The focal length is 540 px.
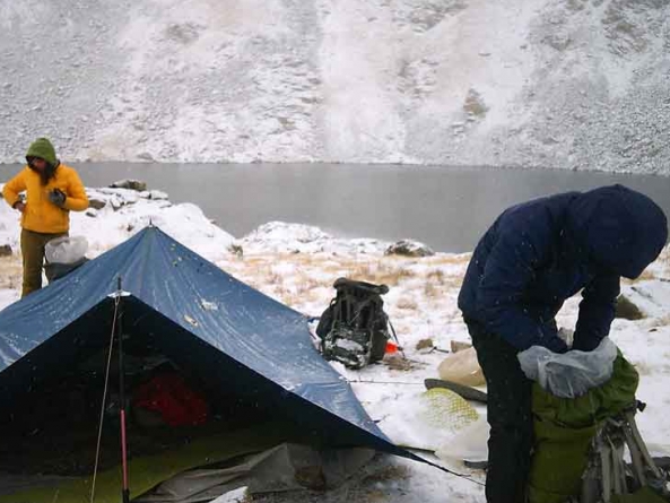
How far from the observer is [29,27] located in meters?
53.6

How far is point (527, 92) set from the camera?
1940 inches

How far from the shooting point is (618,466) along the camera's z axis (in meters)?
2.10

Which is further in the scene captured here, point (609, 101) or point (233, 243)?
point (609, 101)

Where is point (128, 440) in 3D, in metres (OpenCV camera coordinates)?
(-1.29, 1.18, 3.30)

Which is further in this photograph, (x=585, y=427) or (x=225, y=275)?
(x=225, y=275)

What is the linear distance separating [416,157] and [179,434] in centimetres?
4606

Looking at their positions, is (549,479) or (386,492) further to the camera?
(386,492)

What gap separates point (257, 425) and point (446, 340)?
8.39 feet

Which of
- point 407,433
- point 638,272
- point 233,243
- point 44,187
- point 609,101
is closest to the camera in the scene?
point 638,272

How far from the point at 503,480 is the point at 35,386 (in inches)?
102

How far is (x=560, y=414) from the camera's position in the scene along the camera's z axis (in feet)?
6.82

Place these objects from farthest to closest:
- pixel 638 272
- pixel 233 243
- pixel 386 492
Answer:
pixel 233 243 → pixel 386 492 → pixel 638 272

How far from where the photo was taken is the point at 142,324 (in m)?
2.93

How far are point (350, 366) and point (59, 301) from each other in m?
2.29

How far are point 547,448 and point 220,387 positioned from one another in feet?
6.25

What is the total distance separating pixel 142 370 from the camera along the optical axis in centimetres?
385

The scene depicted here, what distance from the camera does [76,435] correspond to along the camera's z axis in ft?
10.9

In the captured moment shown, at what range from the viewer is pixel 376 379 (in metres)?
4.39

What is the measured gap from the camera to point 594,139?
44.2 m

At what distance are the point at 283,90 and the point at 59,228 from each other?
48537 mm

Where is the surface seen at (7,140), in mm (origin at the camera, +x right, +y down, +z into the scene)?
(-27070, -9147, 43009)

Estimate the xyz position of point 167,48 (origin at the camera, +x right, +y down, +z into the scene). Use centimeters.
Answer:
(-1714, -2079, 5447)
